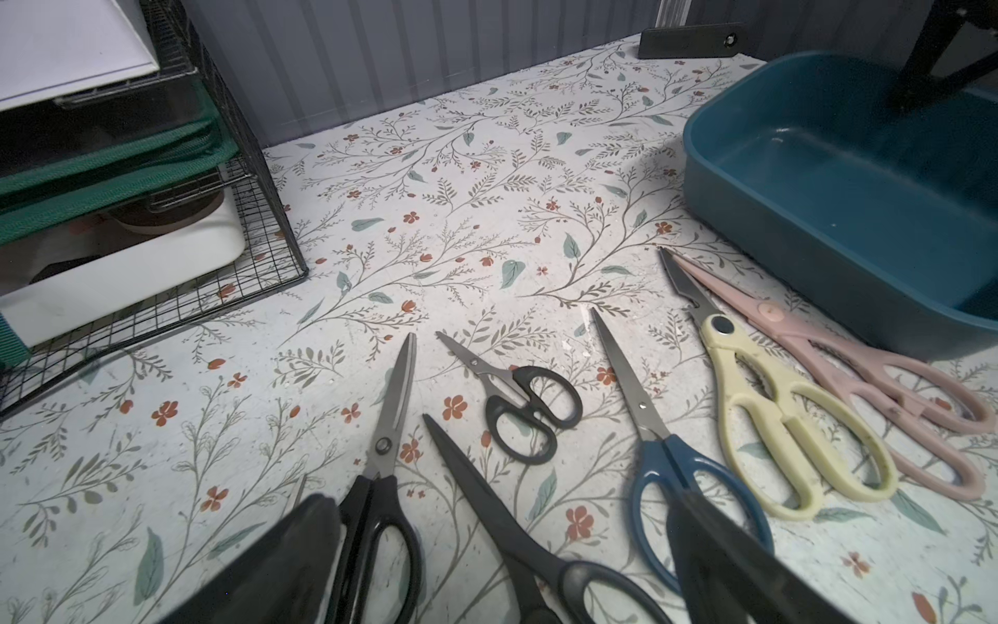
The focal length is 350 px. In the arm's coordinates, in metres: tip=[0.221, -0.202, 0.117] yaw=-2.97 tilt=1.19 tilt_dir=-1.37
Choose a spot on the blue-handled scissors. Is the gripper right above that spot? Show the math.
Blue-handled scissors: pixel (670, 460)
Going straight down, the gripper lands at: (511, 565)
Error right in the picture ≈ 0.091 m
Error up in the picture ≈ 0.045 m
Picture right, in the arm's axes = (cos(yaw), sin(yaw)) = (cos(-2.97), sin(-2.97)) = (-0.985, -0.171)
Picture up, in the arm's axes = (-sin(yaw), cos(yaw)) = (0.171, -0.985)
Move = error right × picture right + error up × picture up = 0.091 × (-0.985, -0.171) + 0.045 × (0.171, -0.985) = (-0.082, -0.060) m
New position = tip + move = (0.221, -0.202) + (-0.082, -0.060) = (0.139, -0.262) m
Distance to move = √((-0.082)² + (-0.060)²) = 0.102 m
Lined up (within 0.02 m)? 0.102 ≥ 0.02, so no
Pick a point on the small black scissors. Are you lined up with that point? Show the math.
Small black scissors: pixel (517, 378)
Going straight down, the gripper lands at: (511, 565)
Error right in the picture ≈ 0.007 m
Error up in the picture ≈ 0.098 m
Picture right, in the arm's axes = (cos(yaw), sin(yaw)) = (cos(-2.97), sin(-2.97)) = (-0.985, -0.171)
Picture up, in the arm's axes = (-sin(yaw), cos(yaw)) = (0.171, -0.985)
Move = error right × picture right + error up × picture up = 0.007 × (-0.985, -0.171) + 0.098 × (0.171, -0.985) = (0.010, -0.098) m
New position = tip + move = (0.221, -0.202) + (0.010, -0.098) = (0.231, -0.300) m
Distance to move = √(0.010² + (-0.098)²) = 0.099 m
Lined up (within 0.02 m)? 0.099 ≥ 0.02, so no
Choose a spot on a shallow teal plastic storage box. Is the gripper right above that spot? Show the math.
Shallow teal plastic storage box: pixel (850, 193)
Going straight down, the gripper lands at: (511, 565)
Error right in the picture ≈ 0.315 m
Error up in the picture ≈ 0.259 m
Picture right, in the arm's axes = (cos(yaw), sin(yaw)) = (cos(-2.97), sin(-2.97)) = (-0.985, -0.171)
Picture up, in the arm's axes = (-sin(yaw), cos(yaw)) = (0.171, -0.985)
Move = error right × picture right + error up × picture up = 0.315 × (-0.985, -0.171) + 0.259 × (0.171, -0.985) = (-0.266, -0.309) m
New position = tip + move = (0.221, -0.202) + (-0.266, -0.309) = (-0.045, -0.511) m
Distance to move = √((-0.266)² + (-0.309)²) = 0.408 m
Lined up (within 0.02 m)? 0.408 ≥ 0.02, so no
